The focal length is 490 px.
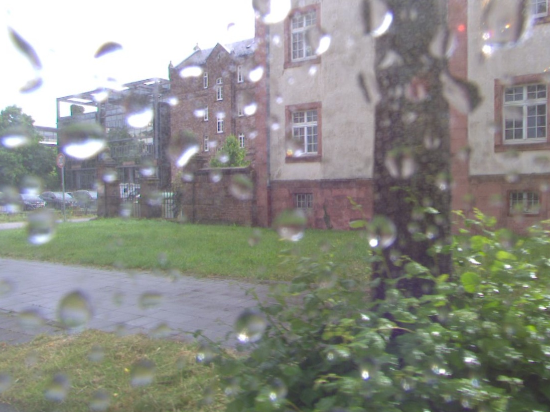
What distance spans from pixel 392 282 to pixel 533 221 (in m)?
8.34

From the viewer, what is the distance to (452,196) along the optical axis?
92.8 inches

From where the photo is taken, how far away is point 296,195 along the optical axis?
710 inches

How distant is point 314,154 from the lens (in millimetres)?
17631

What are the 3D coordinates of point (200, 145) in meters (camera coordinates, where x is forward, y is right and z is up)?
(65.69, -9.51, 7.61)

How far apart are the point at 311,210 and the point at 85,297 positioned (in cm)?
1140

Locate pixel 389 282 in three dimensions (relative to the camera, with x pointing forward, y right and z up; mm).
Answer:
(6701, 1594, -1018)

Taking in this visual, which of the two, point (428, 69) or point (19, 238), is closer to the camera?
point (428, 69)

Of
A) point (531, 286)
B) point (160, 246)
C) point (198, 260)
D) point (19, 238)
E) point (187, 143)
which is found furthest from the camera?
point (187, 143)

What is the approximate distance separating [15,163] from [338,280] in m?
80.8

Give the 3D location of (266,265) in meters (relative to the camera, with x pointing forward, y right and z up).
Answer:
(8.57, -0.14, -0.99)

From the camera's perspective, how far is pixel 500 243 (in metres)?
2.50

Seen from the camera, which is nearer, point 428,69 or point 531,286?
point 428,69

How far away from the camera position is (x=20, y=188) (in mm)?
78672

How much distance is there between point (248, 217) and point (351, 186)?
178 inches

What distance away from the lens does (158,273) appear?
8806 mm

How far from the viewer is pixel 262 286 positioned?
7.30 metres

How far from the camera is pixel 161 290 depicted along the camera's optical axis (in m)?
7.37

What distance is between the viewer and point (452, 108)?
91.9 inches

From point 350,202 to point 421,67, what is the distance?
1427cm

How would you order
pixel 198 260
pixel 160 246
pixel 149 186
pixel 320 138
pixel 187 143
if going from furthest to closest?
pixel 187 143 → pixel 149 186 → pixel 320 138 → pixel 160 246 → pixel 198 260

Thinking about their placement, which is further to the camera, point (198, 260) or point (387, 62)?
point (198, 260)

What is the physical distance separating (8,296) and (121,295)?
1554 millimetres
